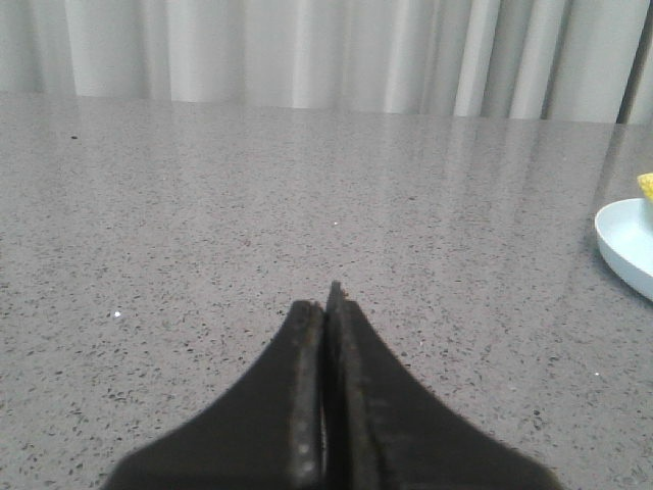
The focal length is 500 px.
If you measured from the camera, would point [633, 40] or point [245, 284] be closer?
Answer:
point [245, 284]
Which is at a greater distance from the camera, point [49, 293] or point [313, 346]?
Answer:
point [49, 293]
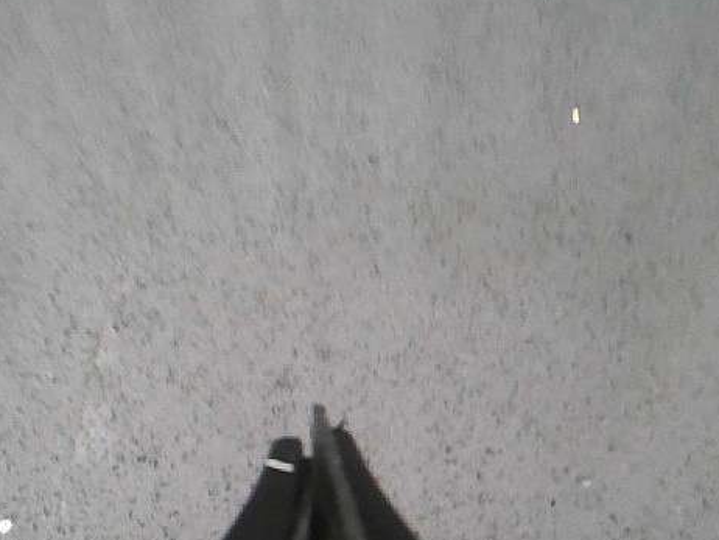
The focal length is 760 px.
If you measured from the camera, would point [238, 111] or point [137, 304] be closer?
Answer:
point [137, 304]
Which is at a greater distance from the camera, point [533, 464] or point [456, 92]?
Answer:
point [456, 92]
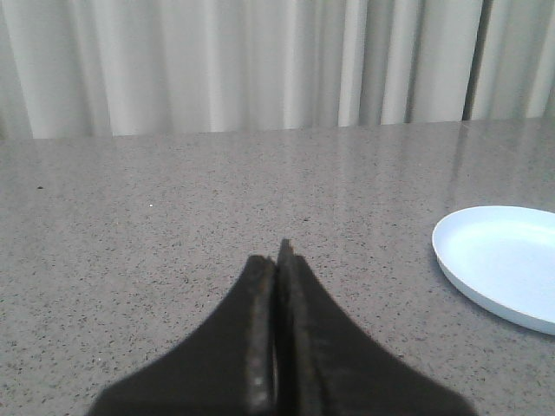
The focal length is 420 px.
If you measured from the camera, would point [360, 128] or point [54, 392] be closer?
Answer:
point [54, 392]
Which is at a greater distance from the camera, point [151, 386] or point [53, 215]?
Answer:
point [53, 215]
